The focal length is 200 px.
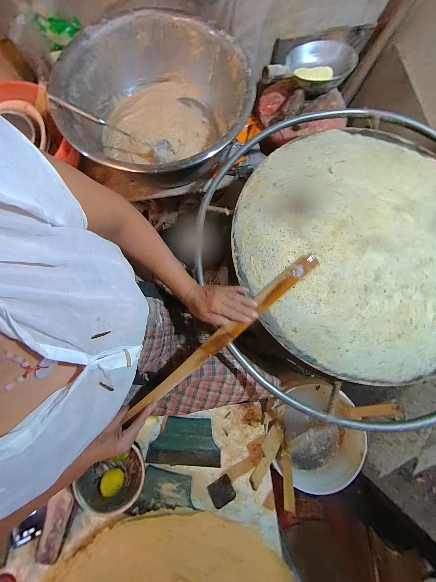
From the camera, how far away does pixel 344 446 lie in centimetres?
60.1

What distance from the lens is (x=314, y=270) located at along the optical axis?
0.453 meters

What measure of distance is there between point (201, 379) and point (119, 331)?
0.284 m

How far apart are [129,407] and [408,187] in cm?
84.8

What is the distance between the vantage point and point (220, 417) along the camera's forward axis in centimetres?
56.3

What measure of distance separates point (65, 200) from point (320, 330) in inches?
19.12

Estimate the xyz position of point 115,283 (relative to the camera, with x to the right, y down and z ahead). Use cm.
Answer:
(-12.8, -0.9, 24.6)

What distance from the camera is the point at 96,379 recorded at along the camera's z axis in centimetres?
24.0

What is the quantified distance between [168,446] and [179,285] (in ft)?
1.492

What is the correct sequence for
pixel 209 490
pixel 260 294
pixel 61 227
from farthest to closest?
pixel 209 490
pixel 260 294
pixel 61 227

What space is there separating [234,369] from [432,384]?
695 millimetres

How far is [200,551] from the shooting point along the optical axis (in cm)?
47.8

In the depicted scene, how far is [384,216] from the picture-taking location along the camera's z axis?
0.482 m

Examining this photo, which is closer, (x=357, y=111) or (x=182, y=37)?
(x=357, y=111)

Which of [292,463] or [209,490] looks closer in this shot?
[209,490]

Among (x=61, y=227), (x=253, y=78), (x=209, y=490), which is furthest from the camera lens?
(x=253, y=78)

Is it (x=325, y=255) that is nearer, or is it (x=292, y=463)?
(x=325, y=255)

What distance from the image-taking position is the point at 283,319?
43.9 centimetres

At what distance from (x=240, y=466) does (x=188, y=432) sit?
174 mm

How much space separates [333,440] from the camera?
62.1cm

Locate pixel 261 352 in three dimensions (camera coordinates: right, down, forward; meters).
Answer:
(0.186, 0.260, 0.835)

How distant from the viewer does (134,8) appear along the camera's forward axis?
25.33 inches

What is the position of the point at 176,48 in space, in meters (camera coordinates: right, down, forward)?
(-0.148, -0.868, 0.703)
